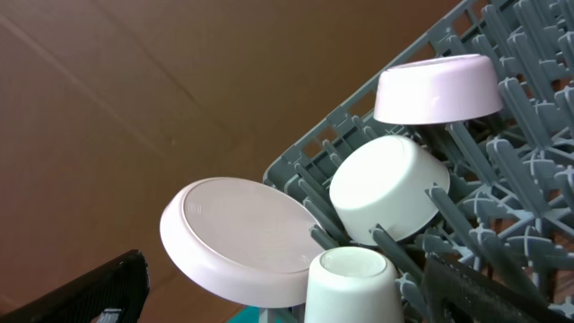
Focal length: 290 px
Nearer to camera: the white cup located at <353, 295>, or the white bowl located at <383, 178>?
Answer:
white cup
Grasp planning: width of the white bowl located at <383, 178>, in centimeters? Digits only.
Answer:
10
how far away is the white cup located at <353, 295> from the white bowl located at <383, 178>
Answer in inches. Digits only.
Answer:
5
